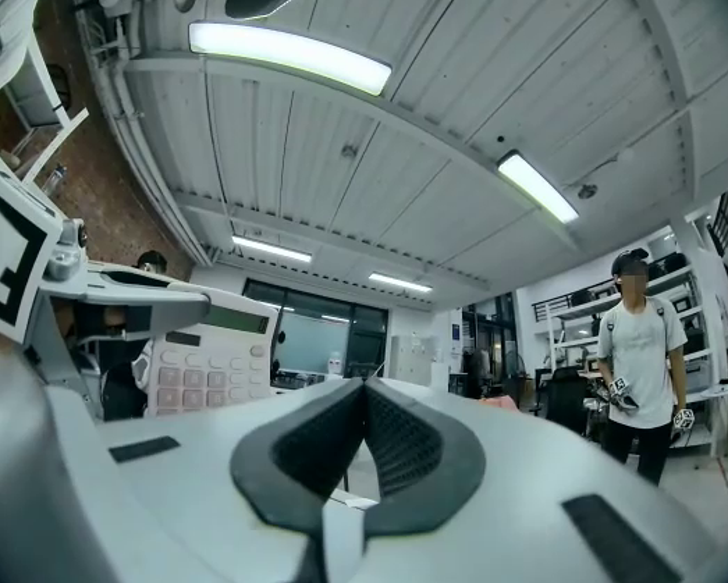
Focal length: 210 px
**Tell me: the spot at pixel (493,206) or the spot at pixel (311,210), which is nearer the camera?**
the spot at pixel (493,206)

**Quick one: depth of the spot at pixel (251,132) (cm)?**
149 cm

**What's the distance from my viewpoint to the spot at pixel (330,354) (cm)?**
456 cm

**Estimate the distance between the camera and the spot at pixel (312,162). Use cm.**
180 cm

